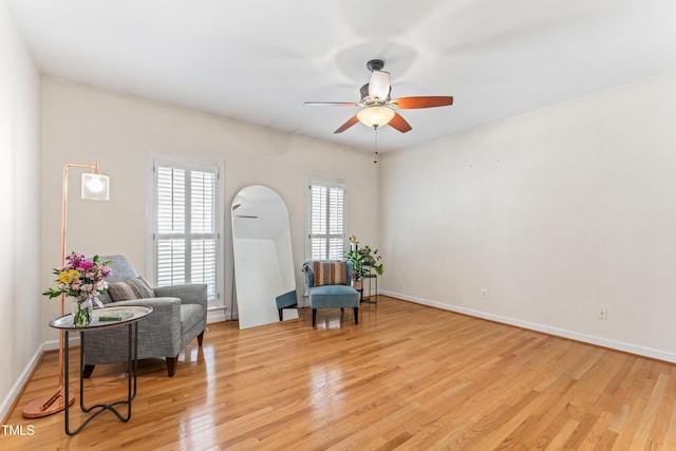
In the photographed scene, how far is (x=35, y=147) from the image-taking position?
2.92 metres

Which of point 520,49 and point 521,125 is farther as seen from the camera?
point 521,125

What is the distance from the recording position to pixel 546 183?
3869 mm

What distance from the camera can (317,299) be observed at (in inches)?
161

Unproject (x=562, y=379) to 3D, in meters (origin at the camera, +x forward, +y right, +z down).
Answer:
(2.67, 1.89, 1.30)

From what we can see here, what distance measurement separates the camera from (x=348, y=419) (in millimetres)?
2066

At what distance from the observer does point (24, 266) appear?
8.49ft

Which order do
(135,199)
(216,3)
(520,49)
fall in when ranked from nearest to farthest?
(216,3) → (520,49) → (135,199)

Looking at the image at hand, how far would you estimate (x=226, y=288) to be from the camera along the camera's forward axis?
14.2 feet

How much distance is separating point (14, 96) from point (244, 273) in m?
2.76

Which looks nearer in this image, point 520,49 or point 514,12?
point 514,12

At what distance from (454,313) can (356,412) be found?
3.11 metres

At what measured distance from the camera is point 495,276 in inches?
171

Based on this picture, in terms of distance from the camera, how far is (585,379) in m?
2.67

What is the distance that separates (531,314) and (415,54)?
11.1ft

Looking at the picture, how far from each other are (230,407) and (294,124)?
11.7 feet

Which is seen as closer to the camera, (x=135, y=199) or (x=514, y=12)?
(x=514, y=12)

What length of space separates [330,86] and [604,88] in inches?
115

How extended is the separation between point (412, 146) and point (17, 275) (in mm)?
5156

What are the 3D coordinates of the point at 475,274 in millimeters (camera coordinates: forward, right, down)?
(4590, 1995, 703)

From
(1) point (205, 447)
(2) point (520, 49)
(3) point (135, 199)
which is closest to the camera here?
(1) point (205, 447)

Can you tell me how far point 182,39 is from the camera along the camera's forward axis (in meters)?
2.56

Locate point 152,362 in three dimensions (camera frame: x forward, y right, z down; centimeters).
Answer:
(293, -171, 127)
